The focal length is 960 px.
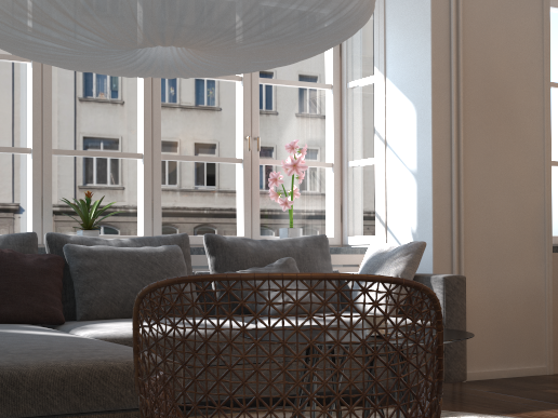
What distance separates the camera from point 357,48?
3304cm

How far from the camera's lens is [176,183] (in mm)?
55256

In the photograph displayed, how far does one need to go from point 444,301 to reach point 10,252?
2.23 metres

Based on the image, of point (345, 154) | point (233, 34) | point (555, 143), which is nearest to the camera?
point (233, 34)

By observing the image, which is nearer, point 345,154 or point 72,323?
point 72,323

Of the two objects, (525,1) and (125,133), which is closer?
(525,1)

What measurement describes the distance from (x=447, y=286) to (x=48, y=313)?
2.04m

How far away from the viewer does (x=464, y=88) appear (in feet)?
19.2

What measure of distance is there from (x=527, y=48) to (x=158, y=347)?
4.65m

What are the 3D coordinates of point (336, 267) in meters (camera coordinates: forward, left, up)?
(6.09, -0.37, -0.37)

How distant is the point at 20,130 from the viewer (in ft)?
188

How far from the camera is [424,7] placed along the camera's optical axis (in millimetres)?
5810

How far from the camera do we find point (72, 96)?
55459mm

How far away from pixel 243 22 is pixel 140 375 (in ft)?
4.23

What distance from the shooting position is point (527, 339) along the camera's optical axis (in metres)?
6.02

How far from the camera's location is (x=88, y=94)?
2185 inches

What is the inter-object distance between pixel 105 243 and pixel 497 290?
2.44 m

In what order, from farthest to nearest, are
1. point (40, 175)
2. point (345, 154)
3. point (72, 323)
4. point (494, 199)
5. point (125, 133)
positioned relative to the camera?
point (125, 133) → point (345, 154) → point (494, 199) → point (40, 175) → point (72, 323)

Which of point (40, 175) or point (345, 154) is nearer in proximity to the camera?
point (40, 175)

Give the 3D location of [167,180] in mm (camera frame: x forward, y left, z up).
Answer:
(55251, 6499, 1623)

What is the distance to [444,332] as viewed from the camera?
11.5ft

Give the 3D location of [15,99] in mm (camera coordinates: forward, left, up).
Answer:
(57366, 15943, 6610)

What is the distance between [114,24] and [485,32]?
3.54m
